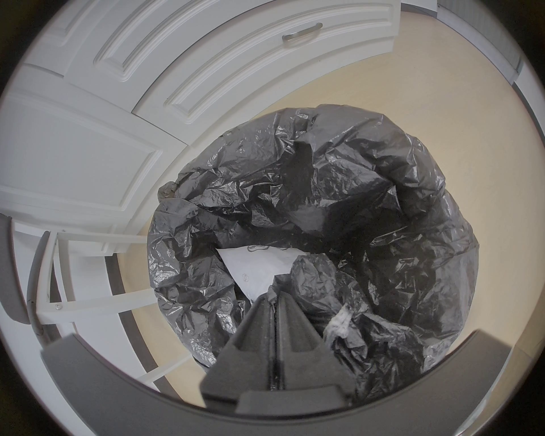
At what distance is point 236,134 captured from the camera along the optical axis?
0.092 meters

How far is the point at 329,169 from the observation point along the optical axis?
7.7 cm

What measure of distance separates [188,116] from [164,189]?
0.298m

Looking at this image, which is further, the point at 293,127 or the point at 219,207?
the point at 219,207

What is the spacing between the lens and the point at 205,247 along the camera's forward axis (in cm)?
13.5

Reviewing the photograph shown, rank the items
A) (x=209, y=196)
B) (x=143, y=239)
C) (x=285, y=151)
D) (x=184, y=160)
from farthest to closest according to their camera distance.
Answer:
1. (x=143, y=239)
2. (x=184, y=160)
3. (x=209, y=196)
4. (x=285, y=151)

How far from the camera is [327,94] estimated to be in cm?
32.1

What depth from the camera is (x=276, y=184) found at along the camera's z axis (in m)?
0.111

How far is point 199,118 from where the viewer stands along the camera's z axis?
302 millimetres

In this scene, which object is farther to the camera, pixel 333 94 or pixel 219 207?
pixel 333 94

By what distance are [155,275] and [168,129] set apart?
0.356 m

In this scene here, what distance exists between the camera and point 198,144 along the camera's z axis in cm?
37.5

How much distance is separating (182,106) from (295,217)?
0.359 meters

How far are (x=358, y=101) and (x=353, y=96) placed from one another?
0.024m

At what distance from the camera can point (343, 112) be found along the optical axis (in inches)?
2.64

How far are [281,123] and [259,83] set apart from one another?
1.138 ft

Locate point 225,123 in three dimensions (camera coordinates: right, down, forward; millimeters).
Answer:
(-134, -266, 359)

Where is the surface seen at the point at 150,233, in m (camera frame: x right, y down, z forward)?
(-0.104, 0.013, 0.103)

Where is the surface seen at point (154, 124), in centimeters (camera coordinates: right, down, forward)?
(-27.2, -21.6, 24.4)

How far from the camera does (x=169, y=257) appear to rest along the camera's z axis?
4.05 inches

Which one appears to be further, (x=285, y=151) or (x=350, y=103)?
(x=350, y=103)

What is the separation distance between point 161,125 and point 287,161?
0.366 metres

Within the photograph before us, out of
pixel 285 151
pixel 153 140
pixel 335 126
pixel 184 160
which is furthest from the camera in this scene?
pixel 184 160
